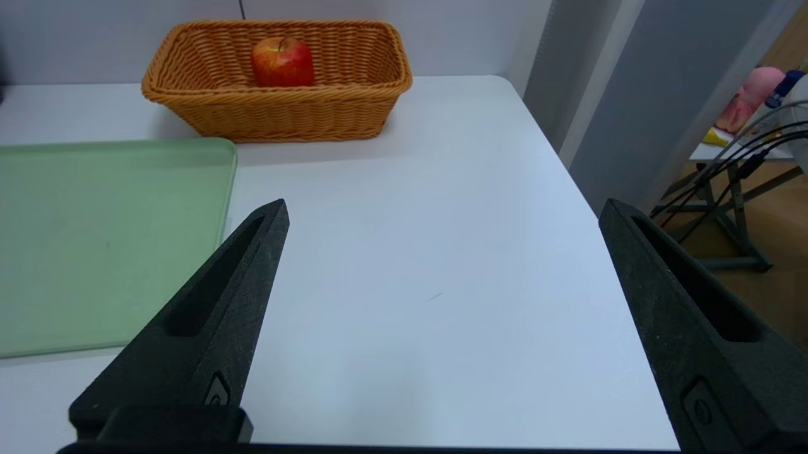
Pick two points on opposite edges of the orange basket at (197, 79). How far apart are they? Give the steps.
Actual span ≈ 29.1 cm
Edge pixels: (142, 81), (411, 81)
Span in the image = 411 - 142 = 269 px
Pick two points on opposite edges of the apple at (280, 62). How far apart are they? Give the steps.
Actual span ≈ 7.3 cm
Edge pixels: (251, 62), (312, 62)
Span in the image = 312 - 251 = 61 px
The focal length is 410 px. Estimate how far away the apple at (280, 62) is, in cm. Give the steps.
Depth = focal length * actual span / span in the image = 410 * 7.3 / 61 = 49.1 cm
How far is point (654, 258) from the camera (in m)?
0.092
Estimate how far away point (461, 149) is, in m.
0.531
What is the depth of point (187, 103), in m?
0.421
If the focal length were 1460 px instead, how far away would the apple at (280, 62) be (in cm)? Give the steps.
Depth = focal length * actual span / span in the image = 1460 * 7.3 / 61 = 174.7 cm
